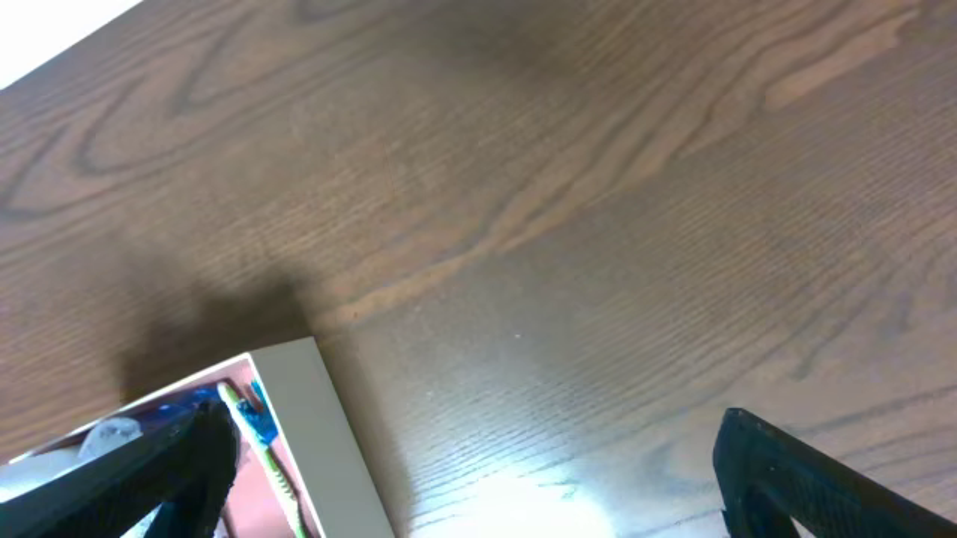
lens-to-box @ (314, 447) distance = 33 centimeters
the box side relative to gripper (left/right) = left
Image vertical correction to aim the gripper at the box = down
